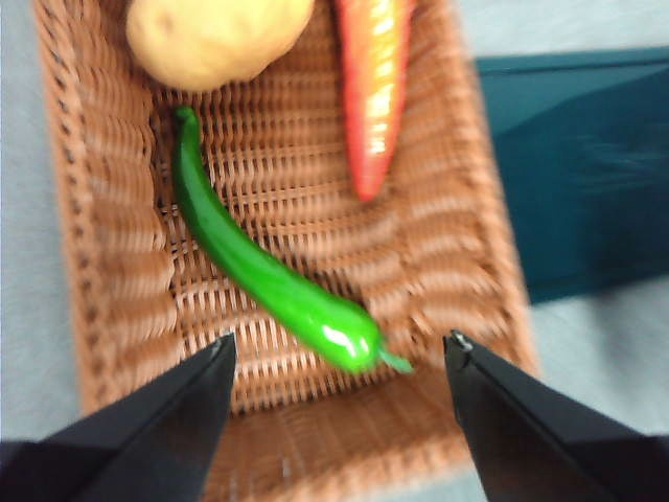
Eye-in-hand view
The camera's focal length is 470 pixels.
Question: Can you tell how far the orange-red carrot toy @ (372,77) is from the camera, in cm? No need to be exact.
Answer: 25

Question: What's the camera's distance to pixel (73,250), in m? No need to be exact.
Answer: 0.19

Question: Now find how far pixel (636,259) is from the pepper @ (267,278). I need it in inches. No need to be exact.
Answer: 10

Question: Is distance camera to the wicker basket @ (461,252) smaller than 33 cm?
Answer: yes

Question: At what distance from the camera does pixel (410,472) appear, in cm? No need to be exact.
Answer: 21

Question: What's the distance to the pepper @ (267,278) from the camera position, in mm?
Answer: 227

